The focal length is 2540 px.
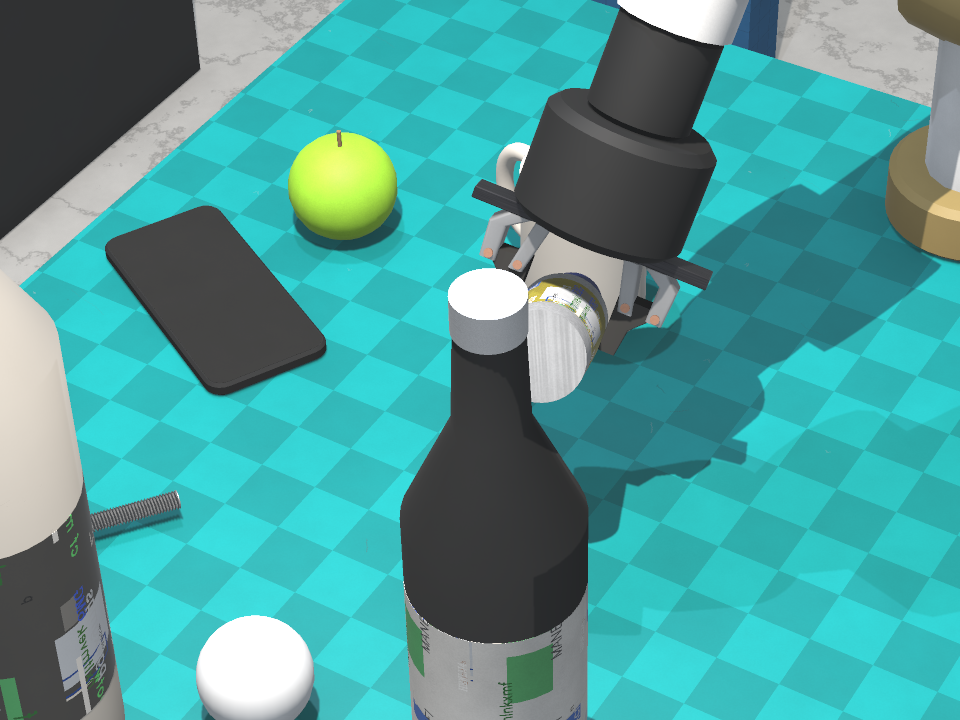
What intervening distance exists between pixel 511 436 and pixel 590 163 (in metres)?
0.211

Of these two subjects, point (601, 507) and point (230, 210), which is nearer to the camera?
point (601, 507)

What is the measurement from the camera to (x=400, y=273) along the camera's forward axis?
1.429 metres

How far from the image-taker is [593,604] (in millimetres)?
1236

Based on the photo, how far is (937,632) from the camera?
121.8 centimetres

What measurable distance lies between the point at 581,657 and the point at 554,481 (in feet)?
0.323

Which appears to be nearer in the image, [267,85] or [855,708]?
[855,708]

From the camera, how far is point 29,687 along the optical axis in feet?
3.630

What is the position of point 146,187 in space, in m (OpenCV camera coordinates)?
(-0.196, -0.101, 1.493)

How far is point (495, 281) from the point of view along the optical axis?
95.2cm

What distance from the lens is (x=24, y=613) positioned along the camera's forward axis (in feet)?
3.535

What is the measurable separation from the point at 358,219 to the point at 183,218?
0.354 feet

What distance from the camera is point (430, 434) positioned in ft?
4.361

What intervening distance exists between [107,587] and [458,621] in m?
0.296

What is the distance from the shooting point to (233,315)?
1392mm

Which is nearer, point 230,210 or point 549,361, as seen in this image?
point 549,361

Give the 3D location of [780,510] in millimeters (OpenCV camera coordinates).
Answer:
(151, 76, 1282)

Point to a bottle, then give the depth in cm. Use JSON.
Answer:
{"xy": [494, 534], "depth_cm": 98.8}

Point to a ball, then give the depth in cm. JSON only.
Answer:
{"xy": [255, 671], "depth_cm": 114.5}
